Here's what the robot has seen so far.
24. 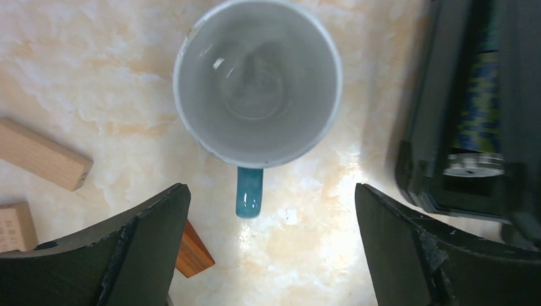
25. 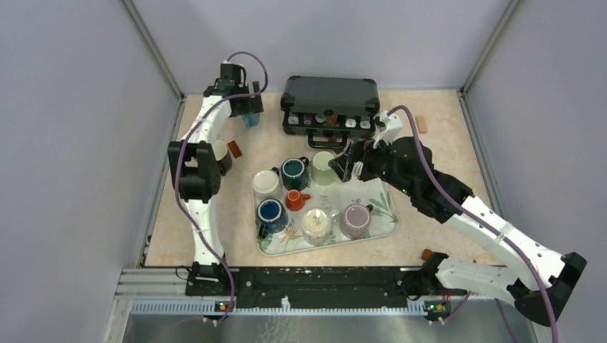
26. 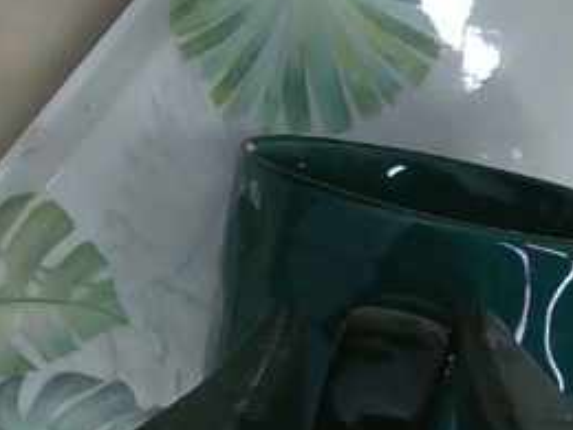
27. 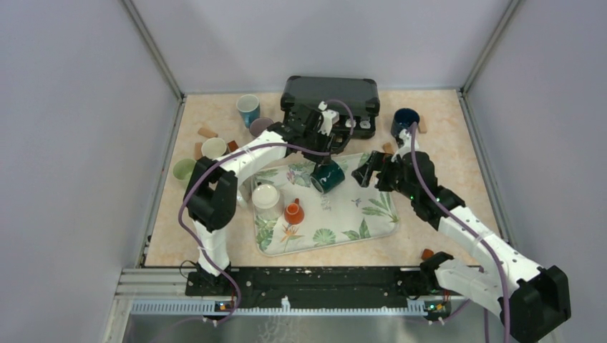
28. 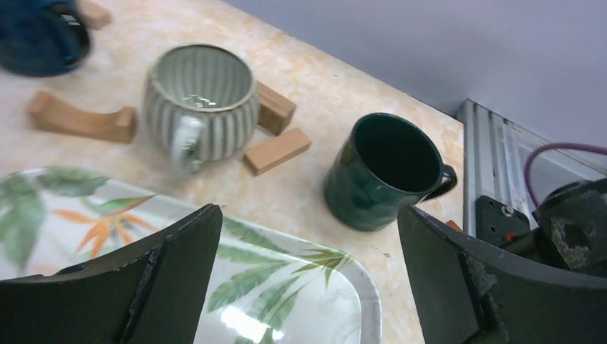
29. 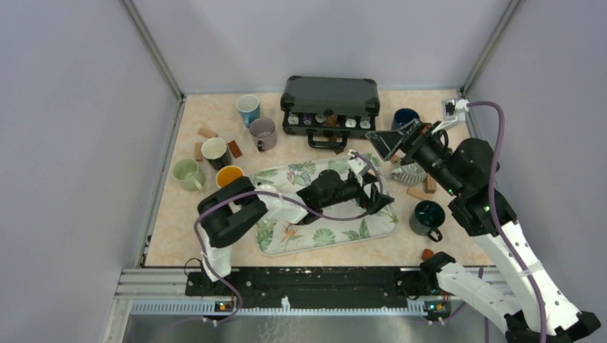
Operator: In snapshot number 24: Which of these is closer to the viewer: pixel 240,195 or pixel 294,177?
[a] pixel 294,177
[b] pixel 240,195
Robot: b
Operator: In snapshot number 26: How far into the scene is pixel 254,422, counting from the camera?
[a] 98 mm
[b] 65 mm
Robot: a
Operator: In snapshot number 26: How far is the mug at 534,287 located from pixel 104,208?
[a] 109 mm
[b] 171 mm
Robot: a
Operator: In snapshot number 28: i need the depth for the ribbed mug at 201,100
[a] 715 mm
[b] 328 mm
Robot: b
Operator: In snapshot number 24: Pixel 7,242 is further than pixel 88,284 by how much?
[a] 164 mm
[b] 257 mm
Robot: a
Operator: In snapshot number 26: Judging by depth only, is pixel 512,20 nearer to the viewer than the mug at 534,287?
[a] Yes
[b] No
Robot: b
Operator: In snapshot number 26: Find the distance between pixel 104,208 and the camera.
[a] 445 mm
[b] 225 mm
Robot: b
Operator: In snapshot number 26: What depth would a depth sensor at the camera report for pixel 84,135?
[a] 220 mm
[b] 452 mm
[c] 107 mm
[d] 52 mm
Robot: a
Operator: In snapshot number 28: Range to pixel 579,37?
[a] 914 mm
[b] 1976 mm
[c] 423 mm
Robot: c
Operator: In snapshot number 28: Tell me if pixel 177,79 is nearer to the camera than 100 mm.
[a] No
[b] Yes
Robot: a
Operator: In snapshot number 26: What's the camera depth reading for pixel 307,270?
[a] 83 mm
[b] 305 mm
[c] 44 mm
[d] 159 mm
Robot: d
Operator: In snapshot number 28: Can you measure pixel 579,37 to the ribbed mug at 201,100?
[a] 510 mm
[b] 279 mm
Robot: a
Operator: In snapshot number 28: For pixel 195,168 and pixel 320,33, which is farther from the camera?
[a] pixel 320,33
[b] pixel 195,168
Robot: a
